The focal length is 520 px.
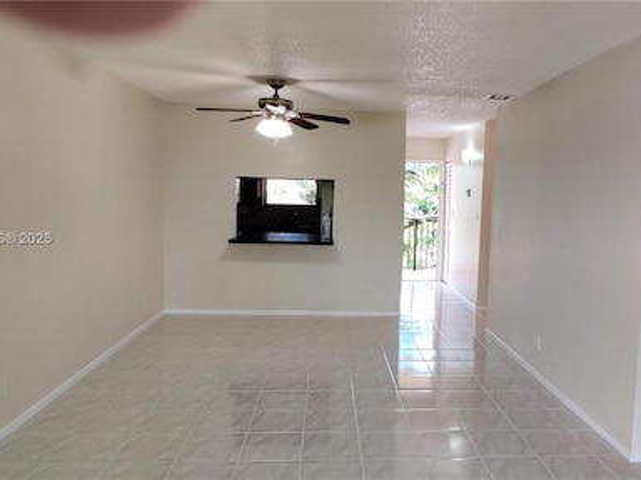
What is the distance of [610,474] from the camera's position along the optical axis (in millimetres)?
2552

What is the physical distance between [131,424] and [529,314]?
9.71 feet

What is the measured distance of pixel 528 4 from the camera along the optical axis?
2.36m

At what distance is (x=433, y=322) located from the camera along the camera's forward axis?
578cm

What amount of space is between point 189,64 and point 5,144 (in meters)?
1.37

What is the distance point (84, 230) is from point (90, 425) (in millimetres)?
1486

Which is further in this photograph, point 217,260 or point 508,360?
point 217,260

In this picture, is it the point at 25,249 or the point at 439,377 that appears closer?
the point at 25,249

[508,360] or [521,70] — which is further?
[508,360]

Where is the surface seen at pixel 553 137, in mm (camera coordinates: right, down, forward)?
(1732, -762, 3730)

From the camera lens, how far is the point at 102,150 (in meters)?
4.32

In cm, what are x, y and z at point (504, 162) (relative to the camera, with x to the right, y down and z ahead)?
(174, -73, 476)

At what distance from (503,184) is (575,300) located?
173 cm

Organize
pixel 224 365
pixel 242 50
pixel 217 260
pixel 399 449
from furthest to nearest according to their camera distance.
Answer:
pixel 217 260 → pixel 224 365 → pixel 242 50 → pixel 399 449

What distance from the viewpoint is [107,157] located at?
4.43 m

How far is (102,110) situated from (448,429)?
11.4 feet

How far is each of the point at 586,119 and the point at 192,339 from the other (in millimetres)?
3857

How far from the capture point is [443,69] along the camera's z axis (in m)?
3.65

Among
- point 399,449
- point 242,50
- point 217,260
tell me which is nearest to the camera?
point 399,449

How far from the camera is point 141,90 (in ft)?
16.7

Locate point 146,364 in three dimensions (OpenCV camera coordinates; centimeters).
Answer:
(-137, 99, 434)

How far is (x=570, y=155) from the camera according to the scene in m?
3.46

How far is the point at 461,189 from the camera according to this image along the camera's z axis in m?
7.27
